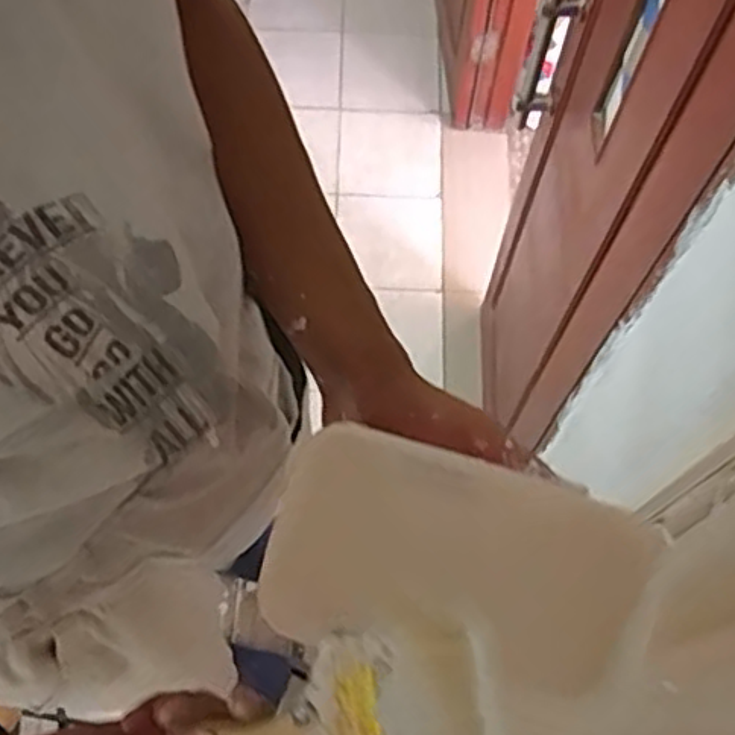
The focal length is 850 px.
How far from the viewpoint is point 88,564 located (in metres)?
0.465

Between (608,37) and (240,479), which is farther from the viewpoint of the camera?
(608,37)

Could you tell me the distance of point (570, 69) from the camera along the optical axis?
1.370m

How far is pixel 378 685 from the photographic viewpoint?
1.113 feet

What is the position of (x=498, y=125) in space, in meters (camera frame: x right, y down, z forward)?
(0.386, -0.710, 2.500)

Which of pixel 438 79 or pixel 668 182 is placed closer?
pixel 668 182

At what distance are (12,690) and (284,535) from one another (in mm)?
201

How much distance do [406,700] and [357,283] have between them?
0.804 ft

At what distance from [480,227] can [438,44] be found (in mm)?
643

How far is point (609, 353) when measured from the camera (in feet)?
3.505

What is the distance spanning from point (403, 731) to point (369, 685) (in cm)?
2.2

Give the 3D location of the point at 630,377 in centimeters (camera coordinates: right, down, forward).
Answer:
(32.3, 1.2, 103.1)

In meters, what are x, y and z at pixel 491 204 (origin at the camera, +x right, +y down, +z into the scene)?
(0.362, -0.476, 2.482)

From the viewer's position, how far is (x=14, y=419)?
360 millimetres

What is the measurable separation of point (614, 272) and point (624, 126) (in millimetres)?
191

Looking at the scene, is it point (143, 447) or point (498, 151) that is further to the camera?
point (498, 151)

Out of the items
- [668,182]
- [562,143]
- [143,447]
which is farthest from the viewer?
[562,143]

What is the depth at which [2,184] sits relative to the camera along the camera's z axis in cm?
28.5

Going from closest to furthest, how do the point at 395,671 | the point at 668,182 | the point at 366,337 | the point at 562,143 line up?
the point at 395,671
the point at 366,337
the point at 668,182
the point at 562,143

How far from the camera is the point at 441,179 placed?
2515mm

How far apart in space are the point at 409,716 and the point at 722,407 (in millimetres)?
478

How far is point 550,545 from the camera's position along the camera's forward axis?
0.437 meters

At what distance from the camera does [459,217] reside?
96.70 inches
